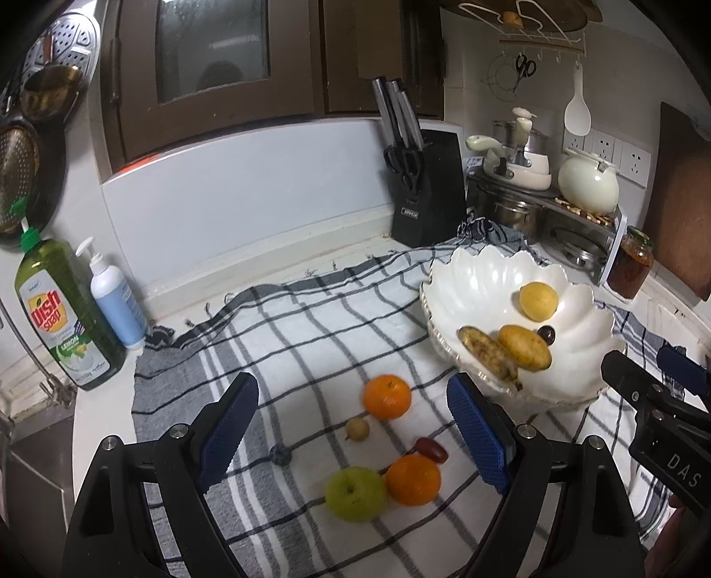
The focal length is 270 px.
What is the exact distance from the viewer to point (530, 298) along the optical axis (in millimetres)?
327

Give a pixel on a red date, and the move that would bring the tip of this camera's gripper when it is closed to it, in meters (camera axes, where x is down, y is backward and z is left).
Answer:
(431, 448), offset (0.096, -0.082, -0.071)

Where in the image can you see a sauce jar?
(630, 262)

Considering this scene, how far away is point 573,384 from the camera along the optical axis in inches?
9.42

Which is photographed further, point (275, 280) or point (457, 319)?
point (275, 280)

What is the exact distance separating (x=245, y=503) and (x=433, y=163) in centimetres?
53.7

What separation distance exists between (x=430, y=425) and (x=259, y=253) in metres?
0.379

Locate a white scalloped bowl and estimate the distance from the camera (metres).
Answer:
[485,285], 0.383 metres

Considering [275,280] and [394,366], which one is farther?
[275,280]

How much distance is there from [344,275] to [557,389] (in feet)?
1.186

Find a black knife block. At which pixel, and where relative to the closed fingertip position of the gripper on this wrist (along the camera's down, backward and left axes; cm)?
(427, 187), offset (-24.1, -31.8, -13.5)

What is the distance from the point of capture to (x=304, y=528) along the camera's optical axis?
169 millimetres

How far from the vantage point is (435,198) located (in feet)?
1.532

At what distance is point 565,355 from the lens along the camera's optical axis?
0.283 m

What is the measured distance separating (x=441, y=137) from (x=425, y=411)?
0.451 meters

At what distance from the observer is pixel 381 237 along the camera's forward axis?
1.890 feet

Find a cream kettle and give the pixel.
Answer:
(587, 182)

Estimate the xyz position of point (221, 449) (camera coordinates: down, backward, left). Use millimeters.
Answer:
(46, -70, 41)

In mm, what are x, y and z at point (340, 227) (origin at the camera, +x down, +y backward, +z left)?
(-145, -520, 24)

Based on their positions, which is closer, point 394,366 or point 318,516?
point 318,516

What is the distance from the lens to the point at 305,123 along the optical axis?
0.395m

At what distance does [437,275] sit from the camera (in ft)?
1.135

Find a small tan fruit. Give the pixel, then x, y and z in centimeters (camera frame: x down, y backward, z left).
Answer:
(357, 428), at (11.5, -23.2, -0.4)
